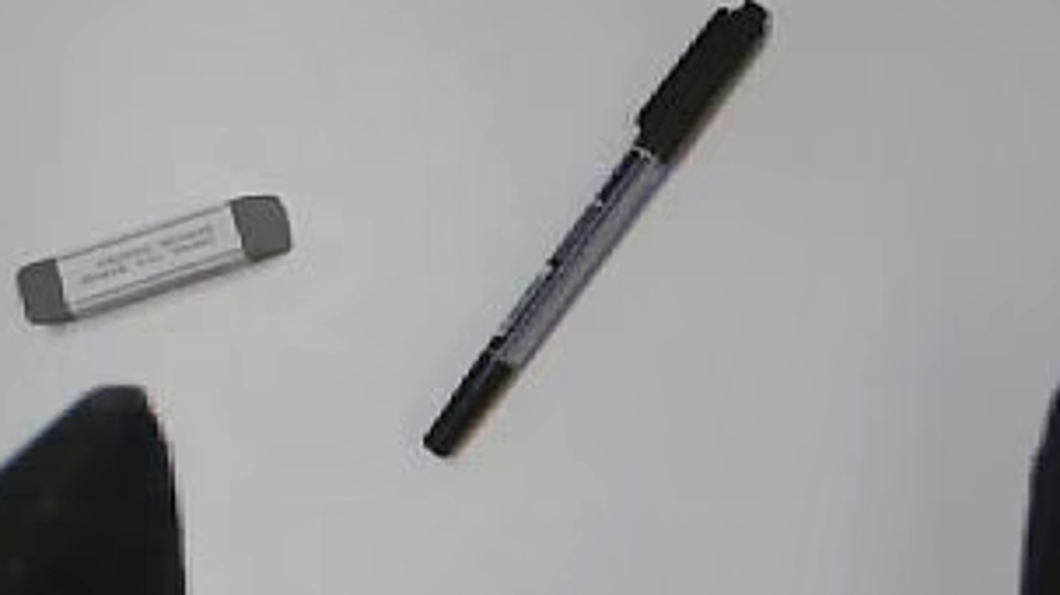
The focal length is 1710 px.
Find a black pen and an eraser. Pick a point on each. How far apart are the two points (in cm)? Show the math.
Black pen: at (729, 43), depth ≈ 43.3 cm
Eraser: at (215, 239), depth ≈ 42.1 cm
Offset in the image plane ≈ 13.6 cm
Depth offset = 43.3 - 42.1 = 1.2 cm
Straight-line distance = √(offset in the image plane² + depth offset²) = √(13.6² + 1.2²) = 13.7 cm
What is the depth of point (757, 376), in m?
0.422
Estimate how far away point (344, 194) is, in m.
0.434
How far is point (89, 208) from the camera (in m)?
0.434
